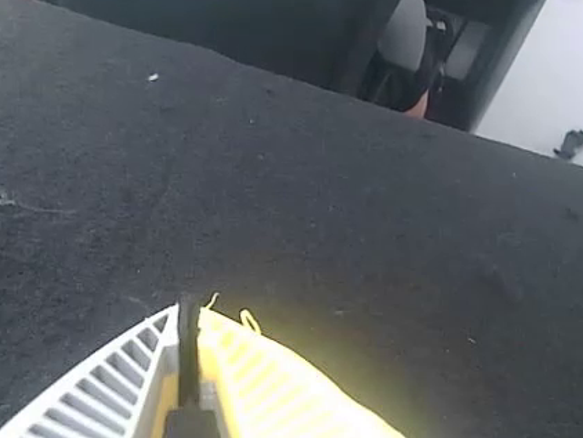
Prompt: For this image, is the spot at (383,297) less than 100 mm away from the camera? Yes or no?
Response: No

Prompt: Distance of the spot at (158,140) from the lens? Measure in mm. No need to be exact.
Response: 415

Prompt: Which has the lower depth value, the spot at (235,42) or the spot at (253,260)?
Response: spot at (253,260)

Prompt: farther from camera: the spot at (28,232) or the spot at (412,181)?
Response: spot at (412,181)

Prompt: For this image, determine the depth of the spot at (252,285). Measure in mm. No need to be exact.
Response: 326

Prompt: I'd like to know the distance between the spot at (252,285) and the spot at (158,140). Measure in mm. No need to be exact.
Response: 143

